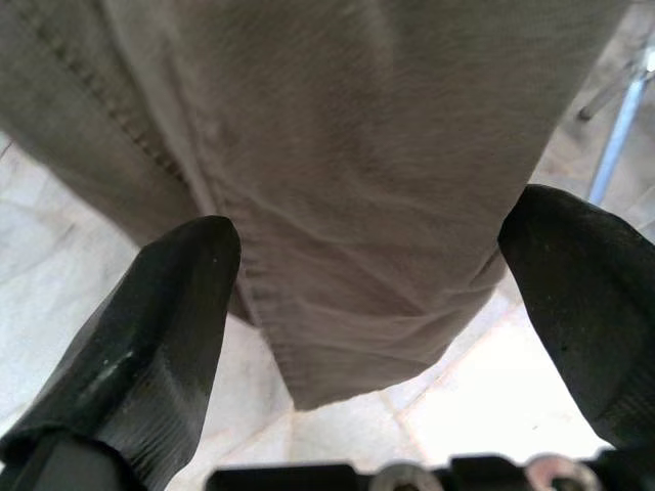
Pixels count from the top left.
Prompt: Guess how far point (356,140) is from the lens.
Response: about 7.9cm

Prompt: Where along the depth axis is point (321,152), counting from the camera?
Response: about 8.2cm

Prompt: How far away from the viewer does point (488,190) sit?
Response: about 8.6cm

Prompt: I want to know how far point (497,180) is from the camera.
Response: about 8.5cm

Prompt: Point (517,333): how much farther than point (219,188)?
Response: about 60.6cm

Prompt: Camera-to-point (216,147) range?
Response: about 9.2cm

